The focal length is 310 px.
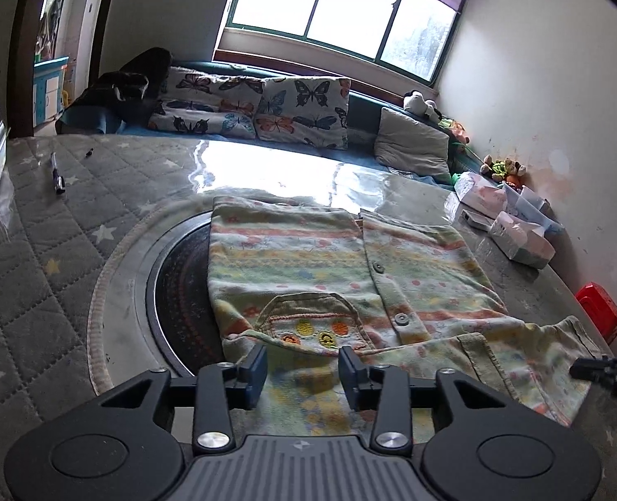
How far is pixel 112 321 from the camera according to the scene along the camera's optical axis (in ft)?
0.567

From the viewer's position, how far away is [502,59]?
71.55 inches

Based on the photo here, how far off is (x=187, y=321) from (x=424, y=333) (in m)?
0.186

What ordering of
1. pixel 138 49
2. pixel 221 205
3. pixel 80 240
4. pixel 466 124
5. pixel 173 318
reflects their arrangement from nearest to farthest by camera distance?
1. pixel 173 318
2. pixel 80 240
3. pixel 221 205
4. pixel 138 49
5. pixel 466 124

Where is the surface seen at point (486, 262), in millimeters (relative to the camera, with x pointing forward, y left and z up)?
(417, -276, -13)

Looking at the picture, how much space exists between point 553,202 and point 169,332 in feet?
7.257

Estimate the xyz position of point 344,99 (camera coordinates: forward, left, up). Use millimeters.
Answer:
(1793, -234, 980)

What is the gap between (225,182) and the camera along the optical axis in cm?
37.3

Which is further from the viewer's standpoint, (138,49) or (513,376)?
(138,49)

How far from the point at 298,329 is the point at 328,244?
4.97 inches

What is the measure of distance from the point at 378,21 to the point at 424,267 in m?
2.982

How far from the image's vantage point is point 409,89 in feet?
8.551

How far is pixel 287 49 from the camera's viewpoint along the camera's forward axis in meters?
2.186

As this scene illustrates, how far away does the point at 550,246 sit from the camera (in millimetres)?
454

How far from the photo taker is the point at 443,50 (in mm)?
2455

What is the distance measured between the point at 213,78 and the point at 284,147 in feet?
2.033

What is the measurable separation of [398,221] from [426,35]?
3.133 m

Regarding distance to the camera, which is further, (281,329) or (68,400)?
(281,329)

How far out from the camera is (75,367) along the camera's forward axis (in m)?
0.135

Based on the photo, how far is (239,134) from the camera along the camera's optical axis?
1.554 metres

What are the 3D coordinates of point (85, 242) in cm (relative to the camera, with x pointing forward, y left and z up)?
(21.9, 19.7, 1.1)

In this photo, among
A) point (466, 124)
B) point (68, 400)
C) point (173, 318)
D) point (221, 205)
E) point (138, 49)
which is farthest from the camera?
point (466, 124)

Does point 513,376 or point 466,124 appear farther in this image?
point 466,124
